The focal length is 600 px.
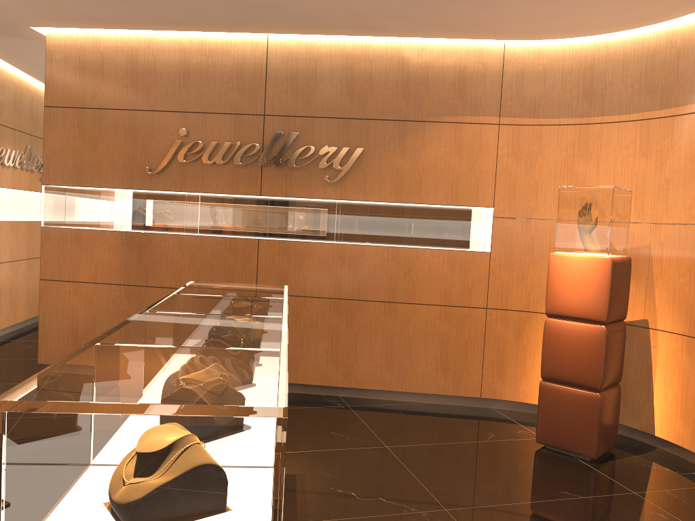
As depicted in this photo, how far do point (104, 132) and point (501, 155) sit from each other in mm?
3718

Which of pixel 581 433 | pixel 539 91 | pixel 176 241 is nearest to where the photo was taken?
pixel 581 433

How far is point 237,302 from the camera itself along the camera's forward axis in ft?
9.43

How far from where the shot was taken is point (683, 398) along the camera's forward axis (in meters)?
4.50

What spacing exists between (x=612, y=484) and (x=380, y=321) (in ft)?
7.70

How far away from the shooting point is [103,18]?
527 centimetres

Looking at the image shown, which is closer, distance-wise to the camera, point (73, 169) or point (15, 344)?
point (73, 169)

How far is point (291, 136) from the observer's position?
18.1 feet

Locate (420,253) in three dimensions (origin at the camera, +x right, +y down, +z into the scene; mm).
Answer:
(669, -65, 5518)

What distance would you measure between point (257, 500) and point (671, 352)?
4.27 metres

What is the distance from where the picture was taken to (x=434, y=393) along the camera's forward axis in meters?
5.57

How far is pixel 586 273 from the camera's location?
14.2 feet

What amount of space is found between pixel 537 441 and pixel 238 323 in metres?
3.21

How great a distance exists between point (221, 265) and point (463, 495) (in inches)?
122

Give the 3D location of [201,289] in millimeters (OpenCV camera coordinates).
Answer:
(-802, 159, 3315)

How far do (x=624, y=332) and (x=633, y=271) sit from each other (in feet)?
2.07

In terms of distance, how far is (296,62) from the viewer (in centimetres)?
553

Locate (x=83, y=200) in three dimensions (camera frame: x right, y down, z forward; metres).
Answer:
(-2.54, -0.58, 5.78)

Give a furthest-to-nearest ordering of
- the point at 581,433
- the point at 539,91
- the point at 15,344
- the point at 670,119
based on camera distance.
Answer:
the point at 15,344
the point at 539,91
the point at 670,119
the point at 581,433

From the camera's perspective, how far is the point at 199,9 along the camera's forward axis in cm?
490

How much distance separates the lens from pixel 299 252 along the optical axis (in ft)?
18.4

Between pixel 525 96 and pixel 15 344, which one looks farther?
pixel 15 344

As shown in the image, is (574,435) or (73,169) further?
(73,169)
